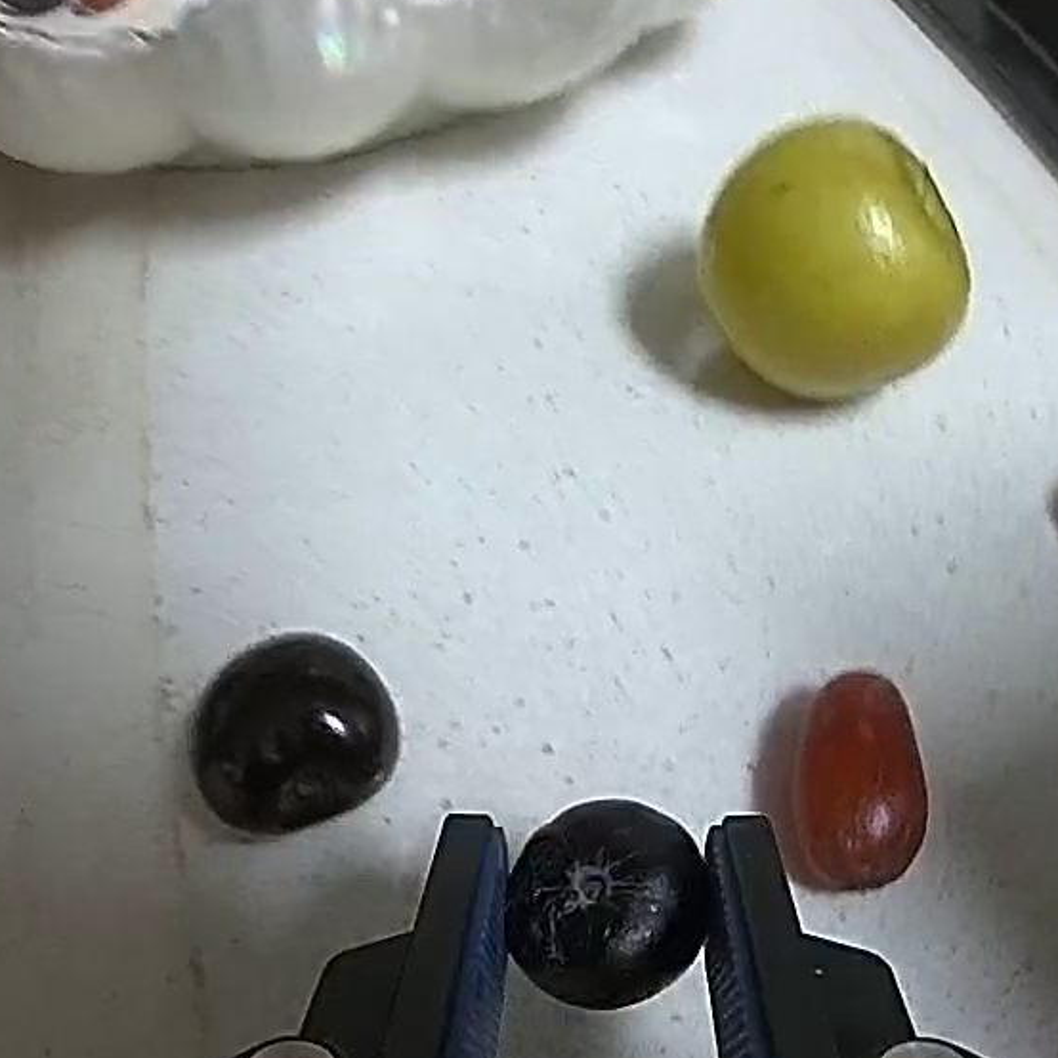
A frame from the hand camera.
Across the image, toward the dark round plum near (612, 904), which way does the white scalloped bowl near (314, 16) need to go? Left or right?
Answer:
right
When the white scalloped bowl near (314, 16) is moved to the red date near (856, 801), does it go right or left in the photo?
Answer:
right
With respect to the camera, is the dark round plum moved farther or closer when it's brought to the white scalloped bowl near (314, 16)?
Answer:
farther
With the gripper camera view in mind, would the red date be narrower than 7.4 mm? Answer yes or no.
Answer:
no
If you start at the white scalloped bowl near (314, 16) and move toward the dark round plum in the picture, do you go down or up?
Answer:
down
